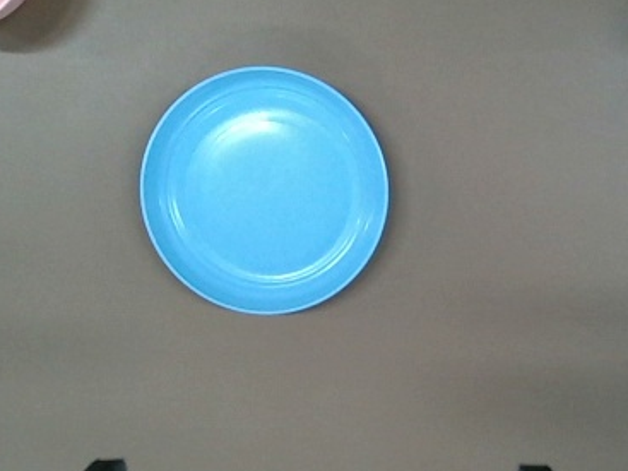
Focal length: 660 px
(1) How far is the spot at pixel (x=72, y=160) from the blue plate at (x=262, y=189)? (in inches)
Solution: Close to 6.3 in.
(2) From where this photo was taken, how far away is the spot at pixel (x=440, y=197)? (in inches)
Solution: Depth: 21.5 in.
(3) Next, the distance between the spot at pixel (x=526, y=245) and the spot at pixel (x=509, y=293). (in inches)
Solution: I'd say 1.7 in.
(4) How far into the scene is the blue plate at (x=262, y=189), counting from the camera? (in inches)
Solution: I'd say 21.7 in.
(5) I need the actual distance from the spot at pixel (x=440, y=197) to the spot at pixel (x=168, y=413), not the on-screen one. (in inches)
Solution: Straight line: 11.8 in.
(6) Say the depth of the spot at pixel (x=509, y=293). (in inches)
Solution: Approximately 21.7 in.
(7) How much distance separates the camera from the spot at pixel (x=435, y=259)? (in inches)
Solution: Looks like 21.8 in.
